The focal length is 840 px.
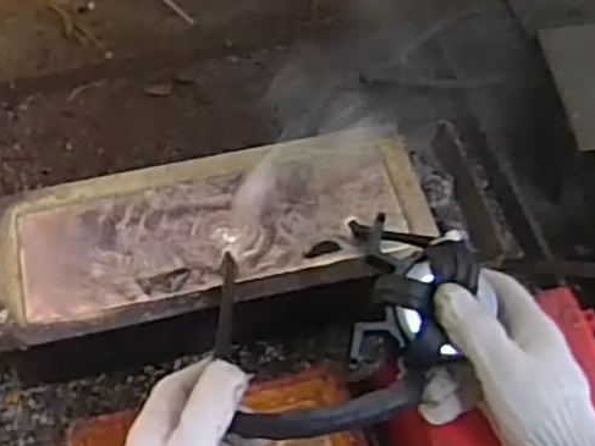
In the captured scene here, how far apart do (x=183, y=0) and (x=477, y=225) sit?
46.0 cm

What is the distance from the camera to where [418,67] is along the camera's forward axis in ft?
2.878

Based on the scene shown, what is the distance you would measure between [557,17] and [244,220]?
1.672ft

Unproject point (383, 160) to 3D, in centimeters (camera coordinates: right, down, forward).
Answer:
(7.1, -5.1, 70.4)

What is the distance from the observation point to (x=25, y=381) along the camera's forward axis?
0.665m

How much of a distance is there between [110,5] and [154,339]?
45.0 centimetres

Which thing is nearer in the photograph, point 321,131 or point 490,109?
point 321,131

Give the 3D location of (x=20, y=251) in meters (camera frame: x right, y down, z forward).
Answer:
(-0.217, 0.022, 0.648)

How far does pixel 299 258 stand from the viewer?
2.130ft

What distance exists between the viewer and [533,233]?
29.49 inches

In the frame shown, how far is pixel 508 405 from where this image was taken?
0.482 metres

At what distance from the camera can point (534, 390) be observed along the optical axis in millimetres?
482

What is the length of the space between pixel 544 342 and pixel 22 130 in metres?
0.555

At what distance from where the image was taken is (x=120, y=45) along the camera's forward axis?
91.3cm

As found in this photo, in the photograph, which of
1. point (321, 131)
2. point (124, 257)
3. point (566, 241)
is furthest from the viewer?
point (566, 241)

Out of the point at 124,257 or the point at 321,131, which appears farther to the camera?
the point at 321,131

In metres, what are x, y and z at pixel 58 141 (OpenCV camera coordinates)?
(-0.235, -0.080, 0.818)

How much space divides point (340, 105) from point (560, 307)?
26.7 centimetres

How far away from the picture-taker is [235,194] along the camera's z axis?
68.1 cm

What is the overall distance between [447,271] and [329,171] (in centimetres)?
20.4

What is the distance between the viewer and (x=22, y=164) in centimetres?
80.8

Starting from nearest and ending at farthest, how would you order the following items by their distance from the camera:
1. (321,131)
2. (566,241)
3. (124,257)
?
(124,257) → (321,131) → (566,241)
